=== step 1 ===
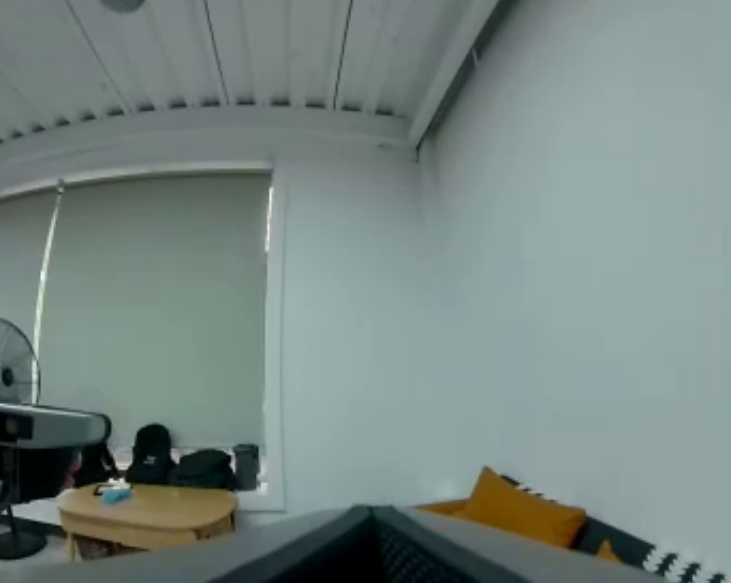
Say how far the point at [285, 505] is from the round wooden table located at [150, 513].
75.3 centimetres
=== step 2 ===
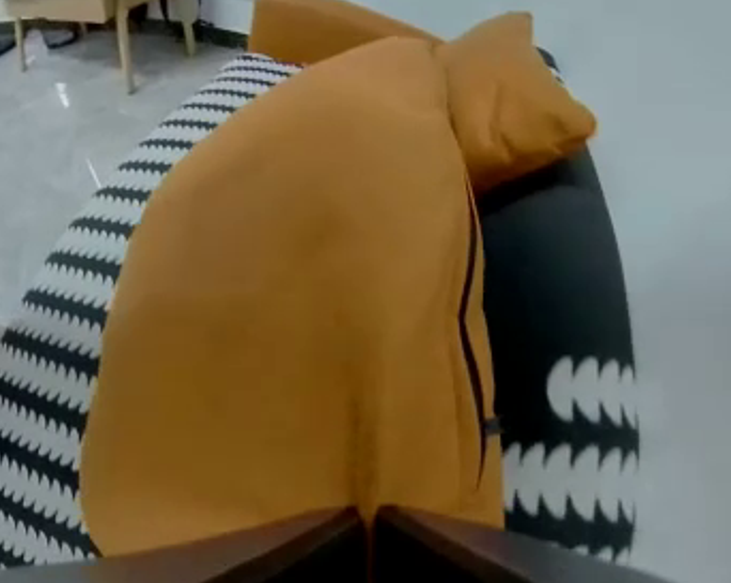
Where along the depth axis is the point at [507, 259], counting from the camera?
30.8 centimetres
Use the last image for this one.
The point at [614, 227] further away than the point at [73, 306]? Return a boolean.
False
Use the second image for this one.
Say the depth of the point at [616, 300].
22.9 centimetres
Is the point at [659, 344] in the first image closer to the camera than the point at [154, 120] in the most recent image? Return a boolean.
True
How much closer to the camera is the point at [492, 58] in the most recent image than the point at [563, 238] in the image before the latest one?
64.9 centimetres
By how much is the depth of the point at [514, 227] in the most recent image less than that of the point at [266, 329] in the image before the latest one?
150.4 centimetres
